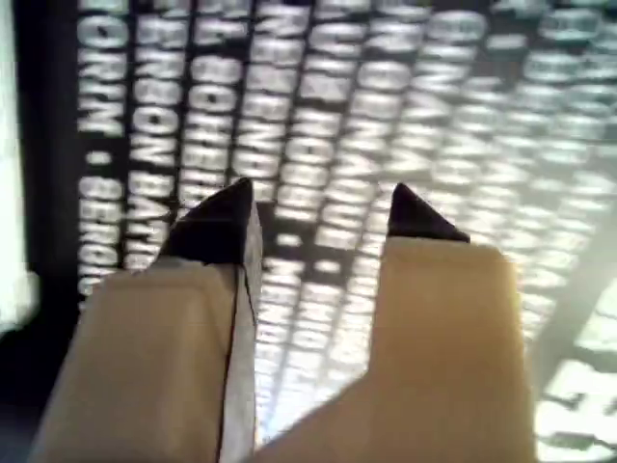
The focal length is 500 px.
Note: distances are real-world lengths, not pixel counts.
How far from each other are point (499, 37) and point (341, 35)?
0.412 ft

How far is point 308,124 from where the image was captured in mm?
416

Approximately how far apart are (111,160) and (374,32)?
25.5 cm

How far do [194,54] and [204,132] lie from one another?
0.065 meters

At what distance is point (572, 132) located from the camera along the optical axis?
416mm

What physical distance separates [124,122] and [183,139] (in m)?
0.052

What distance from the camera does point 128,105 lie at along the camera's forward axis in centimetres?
40.9

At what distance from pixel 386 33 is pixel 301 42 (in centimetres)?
6.8

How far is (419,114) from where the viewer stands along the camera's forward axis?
16.13 inches

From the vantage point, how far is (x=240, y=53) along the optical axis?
387 mm

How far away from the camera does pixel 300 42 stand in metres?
0.383

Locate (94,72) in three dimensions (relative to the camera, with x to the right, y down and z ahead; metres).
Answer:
(-0.187, -0.147, 0.395)

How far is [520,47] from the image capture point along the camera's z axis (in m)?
0.382

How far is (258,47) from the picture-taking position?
0.385 metres

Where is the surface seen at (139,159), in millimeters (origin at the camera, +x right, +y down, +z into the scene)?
(-163, -81, 433)

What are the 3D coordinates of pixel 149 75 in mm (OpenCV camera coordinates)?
(-141, -144, 397)

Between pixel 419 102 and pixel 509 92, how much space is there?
0.075m

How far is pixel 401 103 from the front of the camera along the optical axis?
406mm
